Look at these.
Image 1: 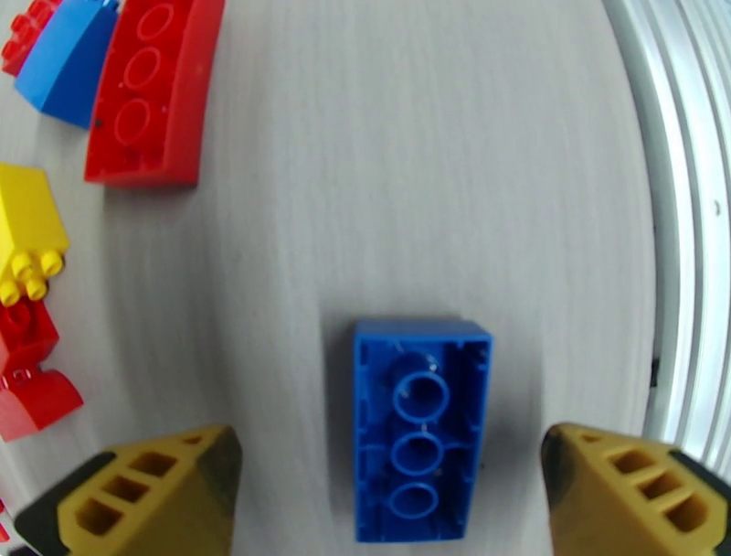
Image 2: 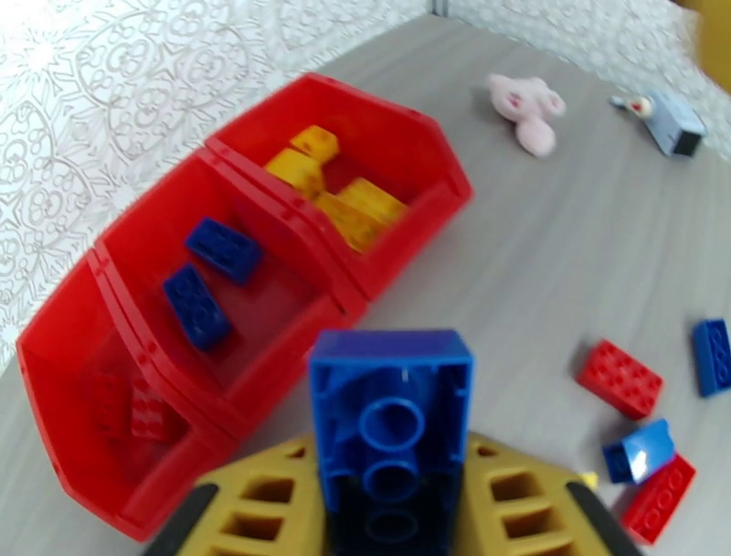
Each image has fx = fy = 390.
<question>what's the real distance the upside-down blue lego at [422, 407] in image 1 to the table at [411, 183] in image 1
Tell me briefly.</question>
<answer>Close to 5.8 cm.</answer>
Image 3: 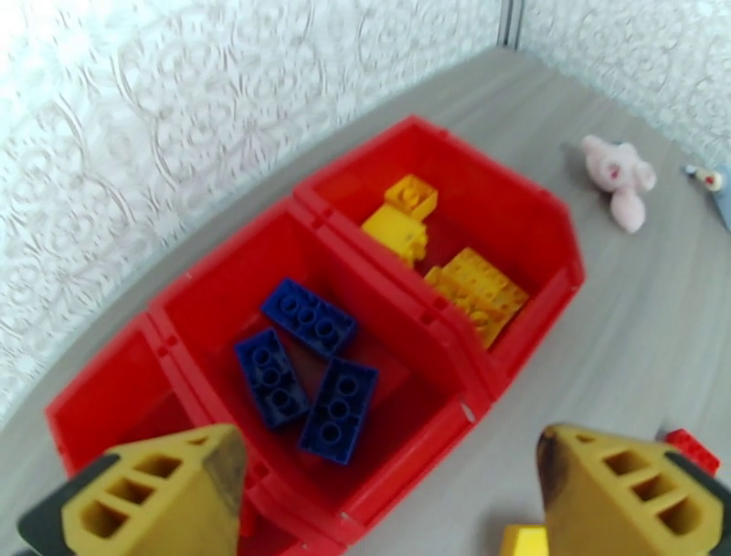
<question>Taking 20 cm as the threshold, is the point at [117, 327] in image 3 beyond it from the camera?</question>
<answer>Yes</answer>
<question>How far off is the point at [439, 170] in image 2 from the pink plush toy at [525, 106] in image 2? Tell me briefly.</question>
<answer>Around 14.0 cm.</answer>
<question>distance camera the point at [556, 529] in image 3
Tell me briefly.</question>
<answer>Estimated at 7.1 cm.</answer>
